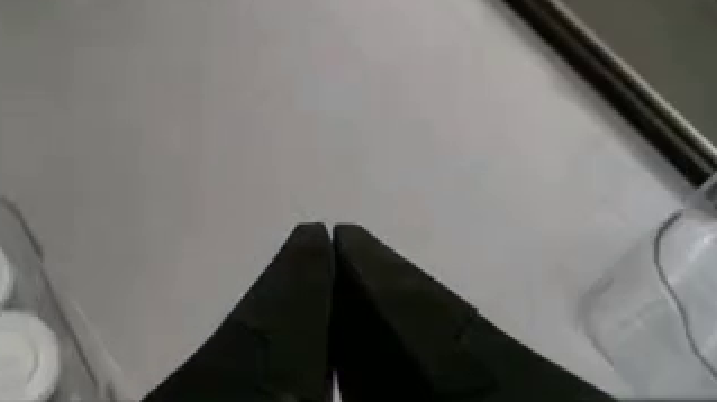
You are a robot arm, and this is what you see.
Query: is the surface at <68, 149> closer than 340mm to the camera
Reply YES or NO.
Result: NO
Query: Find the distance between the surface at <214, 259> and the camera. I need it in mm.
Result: I'd estimate 466mm.
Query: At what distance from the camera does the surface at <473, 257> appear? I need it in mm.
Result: 508mm, roughly.
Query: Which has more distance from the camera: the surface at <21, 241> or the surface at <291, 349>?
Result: The surface at <21, 241> is further away.
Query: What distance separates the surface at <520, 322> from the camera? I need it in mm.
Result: Roughly 498mm.
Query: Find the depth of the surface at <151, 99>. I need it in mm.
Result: Somewhere near 499mm.
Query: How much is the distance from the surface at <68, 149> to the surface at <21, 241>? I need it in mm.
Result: I get 70mm.
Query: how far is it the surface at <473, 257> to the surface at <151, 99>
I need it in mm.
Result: Roughly 247mm.
